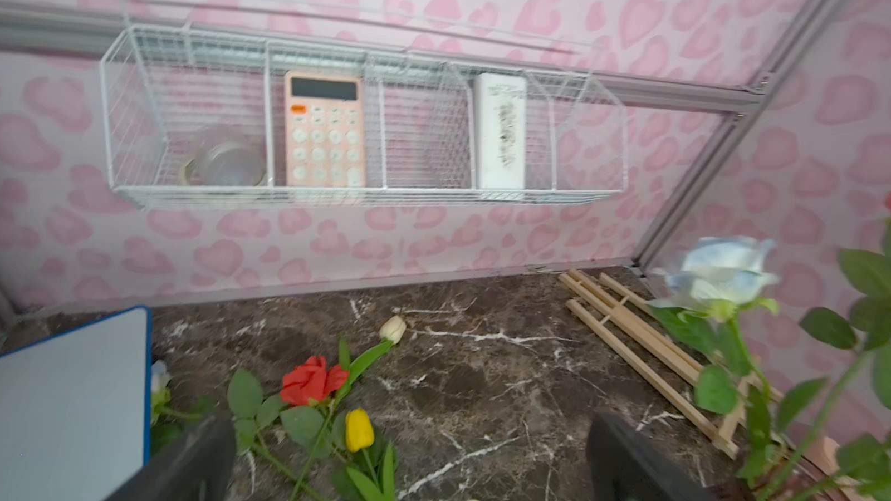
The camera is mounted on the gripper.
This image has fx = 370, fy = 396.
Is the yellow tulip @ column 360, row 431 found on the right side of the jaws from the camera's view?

Nope.

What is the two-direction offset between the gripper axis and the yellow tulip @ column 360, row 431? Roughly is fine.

Left 6cm; down 34cm.

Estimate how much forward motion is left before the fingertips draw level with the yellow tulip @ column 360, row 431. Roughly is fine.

Around 24cm.

